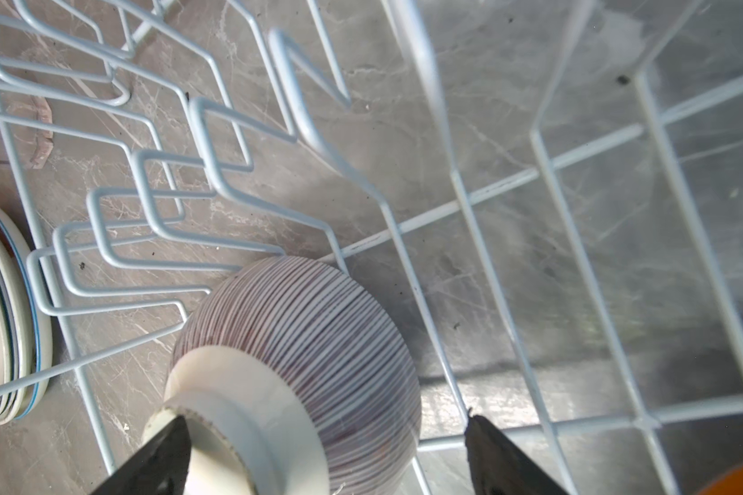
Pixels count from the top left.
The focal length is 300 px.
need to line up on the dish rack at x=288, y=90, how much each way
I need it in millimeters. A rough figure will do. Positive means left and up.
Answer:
[7, 89]
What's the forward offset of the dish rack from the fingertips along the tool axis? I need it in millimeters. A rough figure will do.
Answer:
8
